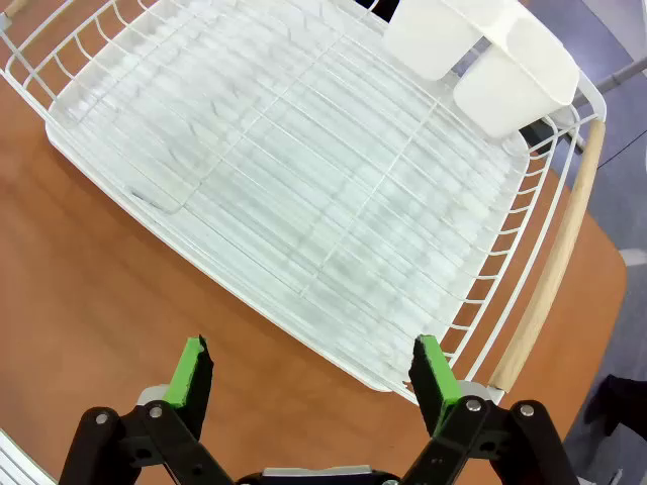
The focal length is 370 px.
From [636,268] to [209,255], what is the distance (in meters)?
1.66

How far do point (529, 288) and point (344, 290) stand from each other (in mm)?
212

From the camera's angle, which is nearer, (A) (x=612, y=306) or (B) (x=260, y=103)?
(B) (x=260, y=103)

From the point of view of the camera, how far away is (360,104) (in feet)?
1.11

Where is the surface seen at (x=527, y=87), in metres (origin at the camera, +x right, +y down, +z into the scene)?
(0.162, -0.130, 0.241)

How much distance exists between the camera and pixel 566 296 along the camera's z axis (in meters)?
0.37

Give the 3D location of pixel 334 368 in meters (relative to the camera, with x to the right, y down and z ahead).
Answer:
(0.009, 0.101, 0.305)

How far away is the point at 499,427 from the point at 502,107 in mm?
284

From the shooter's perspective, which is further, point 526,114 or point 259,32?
point 259,32

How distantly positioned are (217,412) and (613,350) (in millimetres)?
1466

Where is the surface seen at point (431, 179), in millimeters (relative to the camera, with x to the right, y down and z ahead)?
(103, -68, 340)

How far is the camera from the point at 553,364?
13.92 inches

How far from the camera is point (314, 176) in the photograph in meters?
0.32

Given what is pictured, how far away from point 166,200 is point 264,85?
14.1 cm

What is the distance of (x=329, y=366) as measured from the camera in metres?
0.30

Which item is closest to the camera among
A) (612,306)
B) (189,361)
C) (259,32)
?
(189,361)

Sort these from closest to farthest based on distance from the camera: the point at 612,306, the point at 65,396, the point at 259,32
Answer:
the point at 65,396 < the point at 259,32 < the point at 612,306

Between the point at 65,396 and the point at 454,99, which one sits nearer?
the point at 65,396

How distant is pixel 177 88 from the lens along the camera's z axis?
304 mm

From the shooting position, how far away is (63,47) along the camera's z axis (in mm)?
290

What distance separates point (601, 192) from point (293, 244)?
1410mm

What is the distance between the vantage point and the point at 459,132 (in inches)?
13.93

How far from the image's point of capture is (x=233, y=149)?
307mm
